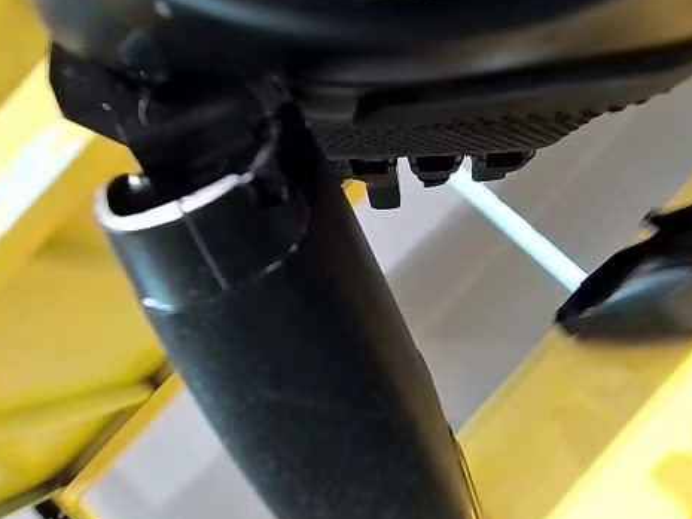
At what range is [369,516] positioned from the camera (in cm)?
7.8

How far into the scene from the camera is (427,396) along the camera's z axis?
0.266 ft

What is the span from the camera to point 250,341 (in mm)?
62

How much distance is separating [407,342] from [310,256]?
27mm

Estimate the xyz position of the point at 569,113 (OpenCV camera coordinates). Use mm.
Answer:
(32, -21, 63)

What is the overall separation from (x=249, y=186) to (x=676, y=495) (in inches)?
8.61

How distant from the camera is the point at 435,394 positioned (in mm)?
84

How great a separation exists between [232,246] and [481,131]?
4.3 cm

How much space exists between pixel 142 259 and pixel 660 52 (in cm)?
7.0

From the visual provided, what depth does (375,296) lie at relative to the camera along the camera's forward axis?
0.240ft

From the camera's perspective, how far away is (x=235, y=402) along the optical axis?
0.066 m

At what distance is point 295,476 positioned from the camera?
0.072m

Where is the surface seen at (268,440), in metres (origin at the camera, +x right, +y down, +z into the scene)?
(-0.012, 0.028, 0.069)

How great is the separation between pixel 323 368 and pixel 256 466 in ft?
0.069

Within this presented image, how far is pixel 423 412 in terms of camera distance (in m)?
0.078

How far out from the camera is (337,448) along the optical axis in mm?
71

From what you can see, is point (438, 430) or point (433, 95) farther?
point (438, 430)

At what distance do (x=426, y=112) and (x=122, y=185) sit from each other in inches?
1.64

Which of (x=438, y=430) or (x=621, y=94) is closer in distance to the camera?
(x=621, y=94)

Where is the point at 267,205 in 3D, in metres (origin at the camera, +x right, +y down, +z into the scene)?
(-0.010, -0.007, 0.058)

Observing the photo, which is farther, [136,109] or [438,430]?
[438,430]
